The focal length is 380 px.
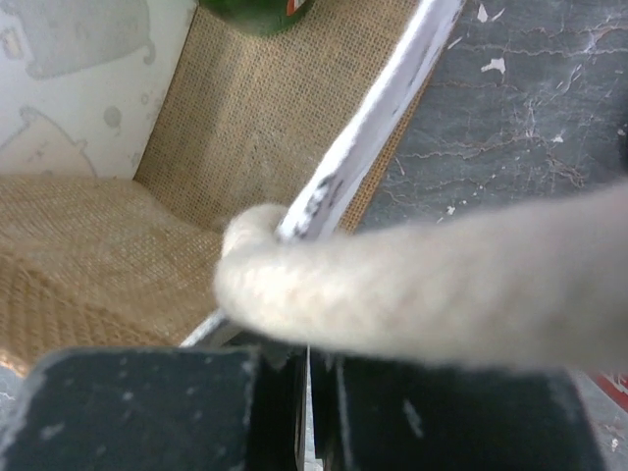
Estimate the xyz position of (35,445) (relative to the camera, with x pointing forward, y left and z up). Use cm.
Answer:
(2.9, 2.1, -1.6)

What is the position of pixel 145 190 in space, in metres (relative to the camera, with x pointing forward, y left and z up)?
(0.217, 0.096, 0.026)

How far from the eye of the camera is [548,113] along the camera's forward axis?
17.9 cm

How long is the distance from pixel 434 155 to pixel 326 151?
5.5cm

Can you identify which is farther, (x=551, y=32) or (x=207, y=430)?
(x=551, y=32)

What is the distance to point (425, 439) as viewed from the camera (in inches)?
1.17

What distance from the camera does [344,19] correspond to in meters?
0.190

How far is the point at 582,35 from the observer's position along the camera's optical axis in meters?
0.173

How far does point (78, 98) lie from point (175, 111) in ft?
0.184

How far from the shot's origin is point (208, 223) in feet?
0.713

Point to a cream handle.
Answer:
(442,285)

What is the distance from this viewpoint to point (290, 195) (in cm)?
20.6

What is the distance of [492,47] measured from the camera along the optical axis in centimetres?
18.1

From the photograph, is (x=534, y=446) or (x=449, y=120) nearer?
(x=534, y=446)

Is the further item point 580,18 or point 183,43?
point 183,43

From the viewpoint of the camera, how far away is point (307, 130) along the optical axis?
0.201 meters

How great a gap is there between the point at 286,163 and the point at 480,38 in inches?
4.41
